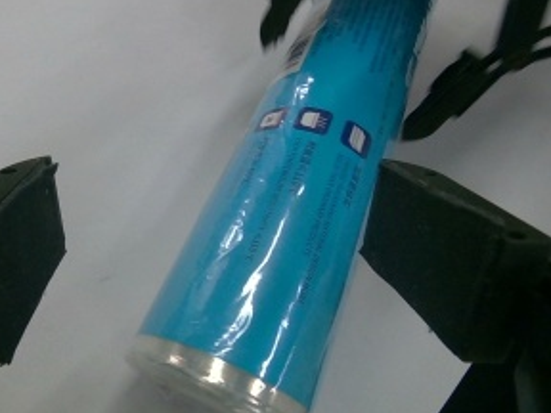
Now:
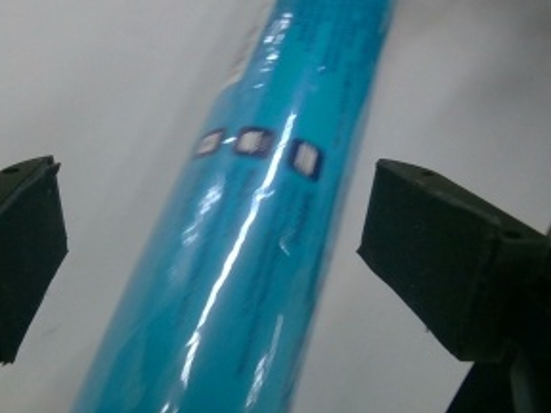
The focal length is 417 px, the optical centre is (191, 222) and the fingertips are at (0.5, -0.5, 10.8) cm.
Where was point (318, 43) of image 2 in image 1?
[368, 46]
